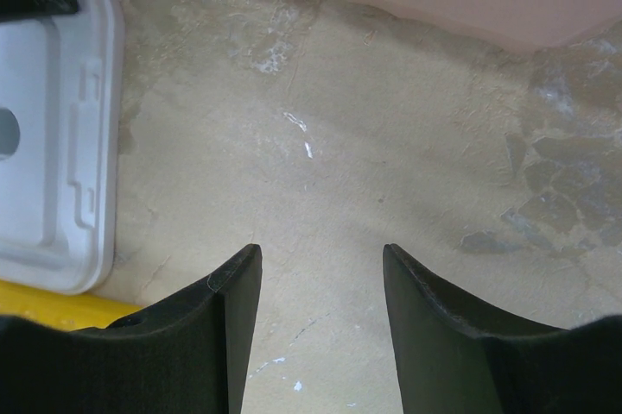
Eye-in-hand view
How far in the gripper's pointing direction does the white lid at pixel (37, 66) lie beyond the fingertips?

Along the gripper's pointing direction, the white lid at pixel (37, 66) lies ahead of the fingertips by 14.9 cm.

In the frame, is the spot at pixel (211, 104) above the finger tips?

Yes.

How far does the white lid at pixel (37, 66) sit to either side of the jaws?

Relative to the jaws, the side-to-side position of the white lid at pixel (37, 66) is 19.1 cm left.

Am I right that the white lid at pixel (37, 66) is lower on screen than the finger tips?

No.

